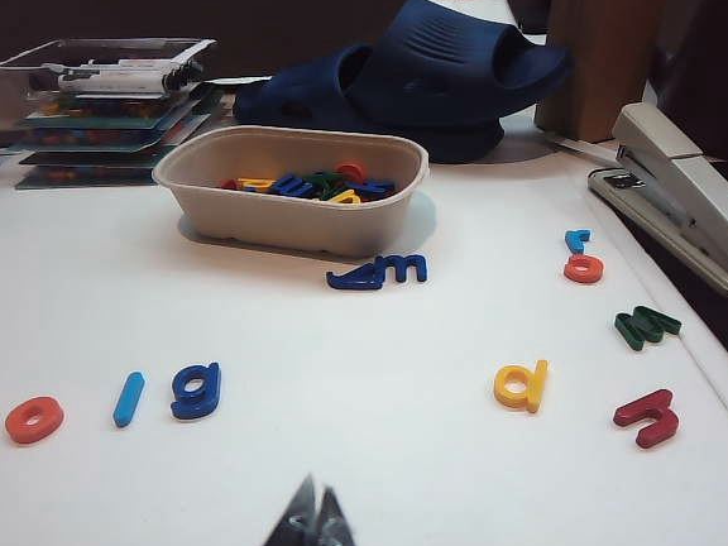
Is the camera closer to the dark red letter at <647, 411> than to the green letter at <647, 326>? Answer yes or no.
Yes.
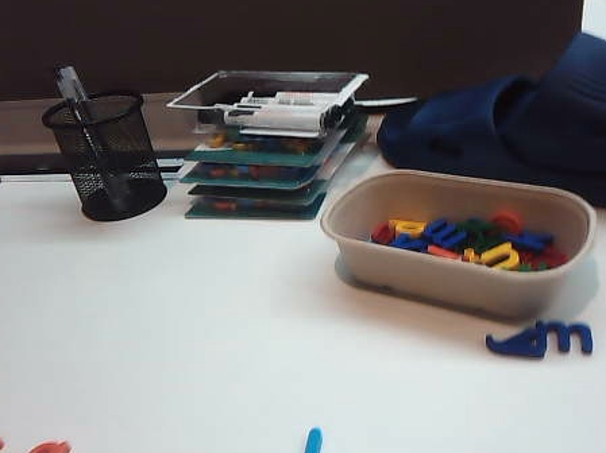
Is the camera closer to the blue letter at <541, 340> than to the point at <446, 231>? Answer yes or no.
Yes.
